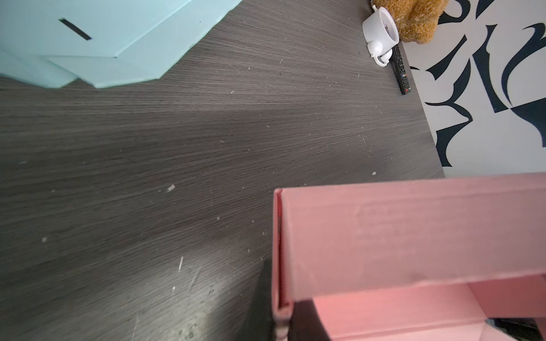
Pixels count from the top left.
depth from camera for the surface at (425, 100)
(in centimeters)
Maybe 62.4 cm.
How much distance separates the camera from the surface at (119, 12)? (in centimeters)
Its depth is about 16.1 cm.
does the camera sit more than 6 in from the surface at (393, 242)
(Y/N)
N
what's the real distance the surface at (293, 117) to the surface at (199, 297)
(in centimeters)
approx 20.9 cm
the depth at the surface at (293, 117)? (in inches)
It's about 10.2 in away.
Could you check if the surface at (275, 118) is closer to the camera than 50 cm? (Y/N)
Y
